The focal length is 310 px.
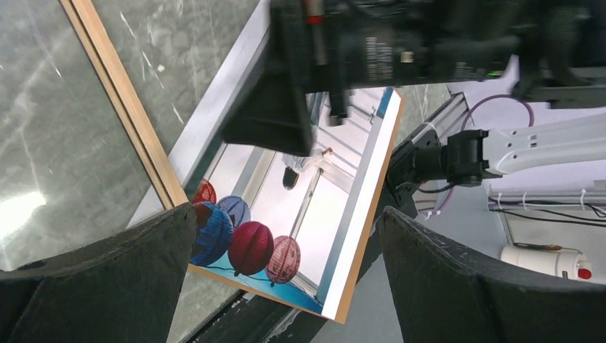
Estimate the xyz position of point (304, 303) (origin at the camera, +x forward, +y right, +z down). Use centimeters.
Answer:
(41.0, 0.2, 17.3)

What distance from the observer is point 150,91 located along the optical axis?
0.320m

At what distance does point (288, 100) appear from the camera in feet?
0.695

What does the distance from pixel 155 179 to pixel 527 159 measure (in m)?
0.475

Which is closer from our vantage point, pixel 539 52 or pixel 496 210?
pixel 539 52

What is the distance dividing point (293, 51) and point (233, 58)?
8.90 inches

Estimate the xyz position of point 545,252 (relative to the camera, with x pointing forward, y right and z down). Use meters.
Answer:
(0.768, 0.597, 0.200)

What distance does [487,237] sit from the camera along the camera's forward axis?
2.619ft

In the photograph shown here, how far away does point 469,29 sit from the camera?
16.9 centimetres

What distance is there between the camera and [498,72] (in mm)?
202

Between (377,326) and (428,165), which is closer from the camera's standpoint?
(377,326)

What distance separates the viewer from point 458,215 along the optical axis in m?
0.713

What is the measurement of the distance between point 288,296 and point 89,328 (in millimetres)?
346

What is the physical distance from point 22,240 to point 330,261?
1.107ft

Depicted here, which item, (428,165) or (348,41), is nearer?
(348,41)

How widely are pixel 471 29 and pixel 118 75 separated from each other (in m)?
0.282

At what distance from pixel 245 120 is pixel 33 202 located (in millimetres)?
193

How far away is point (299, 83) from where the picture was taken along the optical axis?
0.633 feet

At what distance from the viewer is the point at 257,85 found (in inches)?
8.29

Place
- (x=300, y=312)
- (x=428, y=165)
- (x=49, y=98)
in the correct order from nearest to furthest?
(x=49, y=98) → (x=300, y=312) → (x=428, y=165)

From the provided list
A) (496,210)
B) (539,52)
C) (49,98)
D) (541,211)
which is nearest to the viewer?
(539,52)

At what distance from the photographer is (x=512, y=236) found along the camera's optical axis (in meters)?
0.861

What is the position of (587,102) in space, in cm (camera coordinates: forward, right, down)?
(19.0, 17.2, -4.2)
